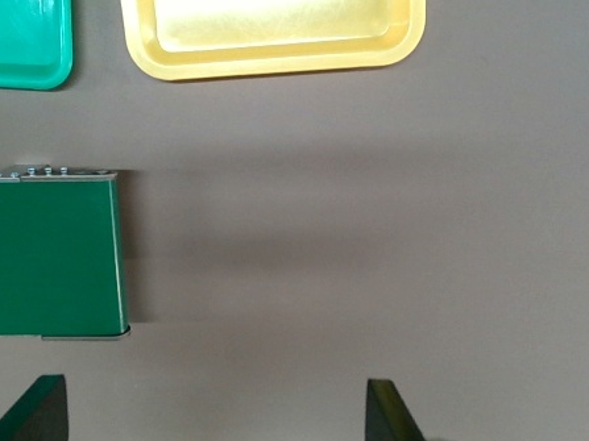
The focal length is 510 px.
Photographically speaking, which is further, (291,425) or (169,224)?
(291,425)

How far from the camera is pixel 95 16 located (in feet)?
1.487

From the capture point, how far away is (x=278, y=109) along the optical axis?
49.0cm

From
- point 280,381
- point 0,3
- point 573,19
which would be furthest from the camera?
point 280,381

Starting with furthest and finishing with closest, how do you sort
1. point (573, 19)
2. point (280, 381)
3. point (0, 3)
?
1. point (280, 381)
2. point (573, 19)
3. point (0, 3)

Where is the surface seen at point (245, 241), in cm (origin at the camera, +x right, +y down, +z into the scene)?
(-5.1, 2.2, 52.6)

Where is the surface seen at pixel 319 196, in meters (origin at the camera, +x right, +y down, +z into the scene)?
(0.024, -0.024, 0.517)

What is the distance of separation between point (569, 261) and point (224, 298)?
365 mm

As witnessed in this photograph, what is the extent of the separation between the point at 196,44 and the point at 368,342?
359 mm

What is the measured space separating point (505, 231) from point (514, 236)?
0.46 inches

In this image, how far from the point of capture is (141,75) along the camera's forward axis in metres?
0.471

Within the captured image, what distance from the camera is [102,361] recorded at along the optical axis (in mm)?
556

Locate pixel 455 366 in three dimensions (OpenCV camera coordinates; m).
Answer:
(0.177, 0.162, 0.584)

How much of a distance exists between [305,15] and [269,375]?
1.249 ft

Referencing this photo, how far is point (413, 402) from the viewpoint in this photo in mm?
594

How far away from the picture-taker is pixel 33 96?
0.470m

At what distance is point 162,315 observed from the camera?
0.544 metres

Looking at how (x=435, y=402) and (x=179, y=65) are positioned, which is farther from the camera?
(x=435, y=402)

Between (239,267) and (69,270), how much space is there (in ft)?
0.553

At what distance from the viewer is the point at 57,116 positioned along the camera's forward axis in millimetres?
477

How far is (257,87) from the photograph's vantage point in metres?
0.482

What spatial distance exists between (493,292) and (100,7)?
1.602ft

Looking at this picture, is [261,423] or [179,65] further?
[261,423]
